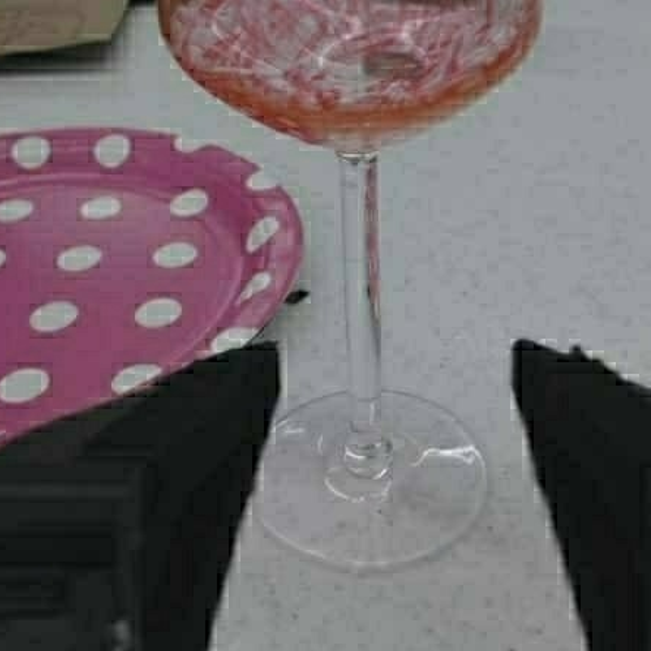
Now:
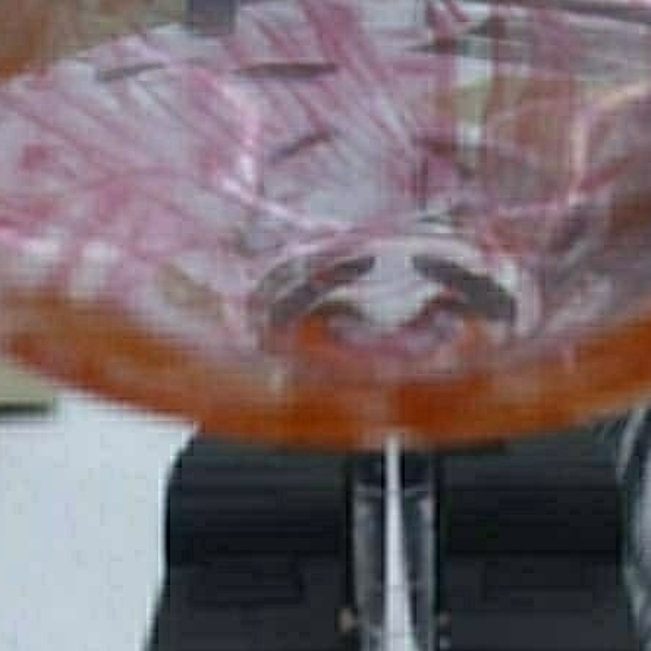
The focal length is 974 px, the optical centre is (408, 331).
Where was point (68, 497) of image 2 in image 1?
hidden
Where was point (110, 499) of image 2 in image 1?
hidden
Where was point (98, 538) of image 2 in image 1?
hidden
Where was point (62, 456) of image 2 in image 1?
hidden
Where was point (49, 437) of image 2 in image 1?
hidden
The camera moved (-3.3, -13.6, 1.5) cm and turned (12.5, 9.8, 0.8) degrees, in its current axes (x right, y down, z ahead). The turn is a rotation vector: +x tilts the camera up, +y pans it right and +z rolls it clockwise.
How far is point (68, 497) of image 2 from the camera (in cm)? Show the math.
Match in image 1: hidden, so can't triangulate
Depth by eye ≈ 53.3 cm
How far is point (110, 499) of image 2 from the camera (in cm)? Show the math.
Match in image 1: hidden, so can't triangulate
Depth by eye ≈ 53.4 cm
